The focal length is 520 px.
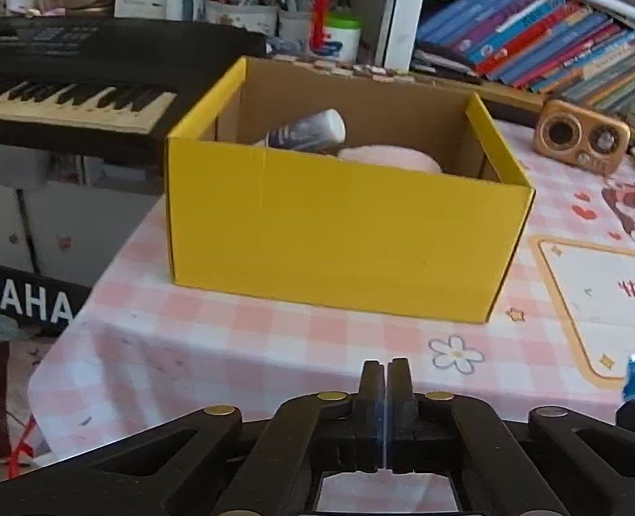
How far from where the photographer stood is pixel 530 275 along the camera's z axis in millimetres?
436

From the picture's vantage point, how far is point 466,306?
14.42 inches

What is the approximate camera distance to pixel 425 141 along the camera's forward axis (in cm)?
50.3

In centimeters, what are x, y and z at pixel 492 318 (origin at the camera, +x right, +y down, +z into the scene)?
(13.5, 4.8, 38.4)

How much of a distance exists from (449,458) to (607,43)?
0.93 meters

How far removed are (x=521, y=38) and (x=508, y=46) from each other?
0.03 meters

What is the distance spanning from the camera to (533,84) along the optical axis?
83.2cm

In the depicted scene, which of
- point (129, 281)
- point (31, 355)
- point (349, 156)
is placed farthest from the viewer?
point (31, 355)

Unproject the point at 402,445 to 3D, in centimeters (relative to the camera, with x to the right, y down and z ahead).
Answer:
(1.6, 3.6, 9.5)

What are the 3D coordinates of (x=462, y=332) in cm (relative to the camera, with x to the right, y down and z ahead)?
(10.5, 5.5, 36.6)

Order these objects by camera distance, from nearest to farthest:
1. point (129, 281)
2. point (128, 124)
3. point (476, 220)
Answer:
point (476, 220) → point (129, 281) → point (128, 124)

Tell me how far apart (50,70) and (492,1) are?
72.4cm

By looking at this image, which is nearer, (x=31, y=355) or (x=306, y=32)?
(x=306, y=32)

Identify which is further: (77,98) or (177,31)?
(177,31)

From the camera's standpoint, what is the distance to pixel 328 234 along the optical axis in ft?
1.10

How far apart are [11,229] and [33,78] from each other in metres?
0.60

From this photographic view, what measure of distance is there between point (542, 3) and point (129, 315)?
0.81 metres

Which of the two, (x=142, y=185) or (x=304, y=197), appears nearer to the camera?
(x=304, y=197)

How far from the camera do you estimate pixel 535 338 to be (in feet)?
1.21

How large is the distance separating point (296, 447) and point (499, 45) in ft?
2.90

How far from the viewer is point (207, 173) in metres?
0.32

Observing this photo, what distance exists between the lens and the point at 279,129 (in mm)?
497

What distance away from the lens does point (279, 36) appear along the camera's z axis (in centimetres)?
94.0
